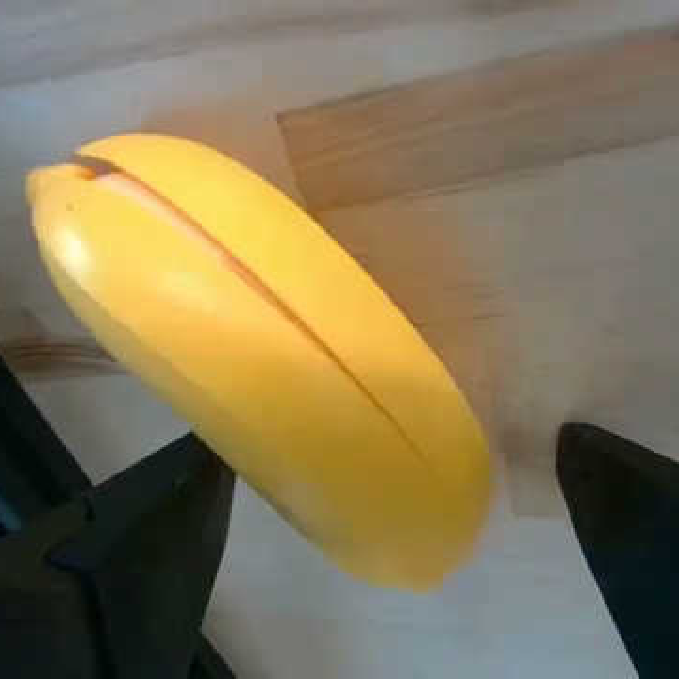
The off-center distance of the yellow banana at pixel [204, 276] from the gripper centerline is 28 mm to the left.
